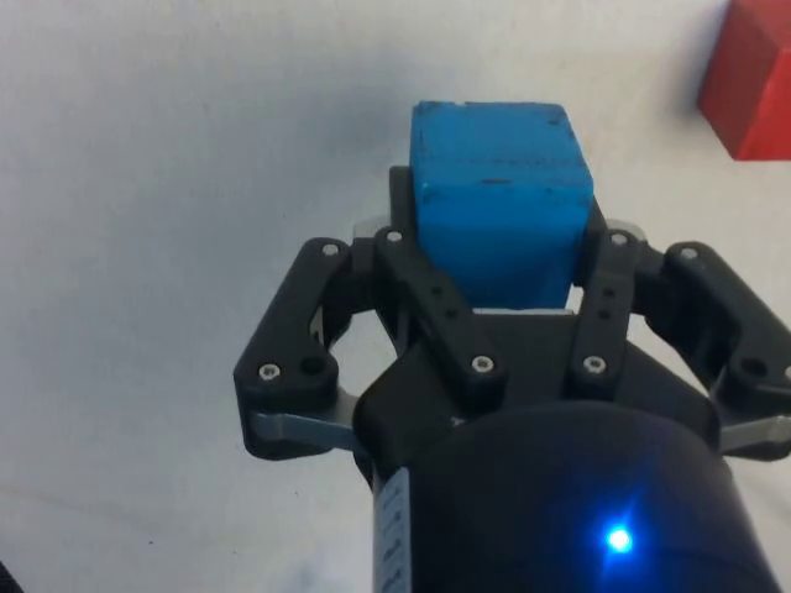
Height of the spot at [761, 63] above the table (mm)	39
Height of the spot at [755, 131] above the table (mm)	49
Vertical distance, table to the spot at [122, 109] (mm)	0
